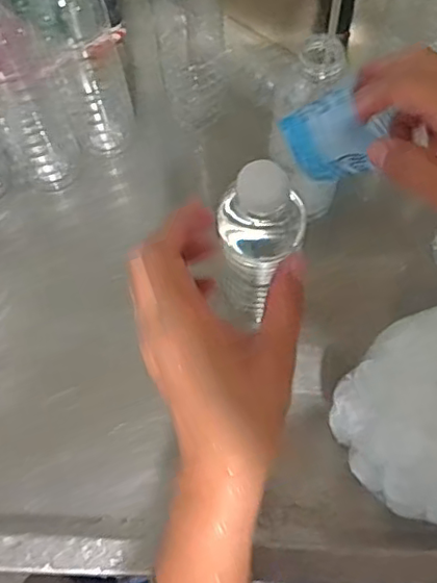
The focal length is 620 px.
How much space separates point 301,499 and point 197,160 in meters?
0.350

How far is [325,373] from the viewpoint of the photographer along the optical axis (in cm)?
53.2

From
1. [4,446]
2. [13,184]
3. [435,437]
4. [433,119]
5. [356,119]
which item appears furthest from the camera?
[13,184]

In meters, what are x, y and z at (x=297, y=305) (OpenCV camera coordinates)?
(0.040, 0.007, 0.319)

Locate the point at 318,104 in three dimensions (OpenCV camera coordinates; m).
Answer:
(0.053, -0.099, 0.320)

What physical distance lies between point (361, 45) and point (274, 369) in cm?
50.3

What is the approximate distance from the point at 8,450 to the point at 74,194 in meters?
0.253

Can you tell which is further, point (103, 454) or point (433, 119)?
point (103, 454)

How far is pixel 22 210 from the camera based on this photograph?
62.1 cm

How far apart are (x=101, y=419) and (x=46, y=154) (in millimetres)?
256

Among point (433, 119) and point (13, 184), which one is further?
point (13, 184)

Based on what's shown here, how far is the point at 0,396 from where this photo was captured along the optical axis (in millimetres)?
572

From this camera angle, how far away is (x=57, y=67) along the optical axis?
549 mm

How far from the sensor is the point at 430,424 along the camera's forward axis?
451mm

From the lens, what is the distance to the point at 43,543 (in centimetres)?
48.1

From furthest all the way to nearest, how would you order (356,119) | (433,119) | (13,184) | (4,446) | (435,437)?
(13,184)
(4,446)
(435,437)
(356,119)
(433,119)

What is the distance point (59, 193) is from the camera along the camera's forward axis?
2.064 feet

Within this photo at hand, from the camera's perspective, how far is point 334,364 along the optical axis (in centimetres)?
54.1

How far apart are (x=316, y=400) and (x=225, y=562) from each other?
0.760ft

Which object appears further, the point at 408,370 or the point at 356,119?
the point at 408,370

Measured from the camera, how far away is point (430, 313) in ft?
1.649

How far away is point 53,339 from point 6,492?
14.6 centimetres

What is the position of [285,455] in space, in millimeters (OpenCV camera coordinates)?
(55, 133, 524)
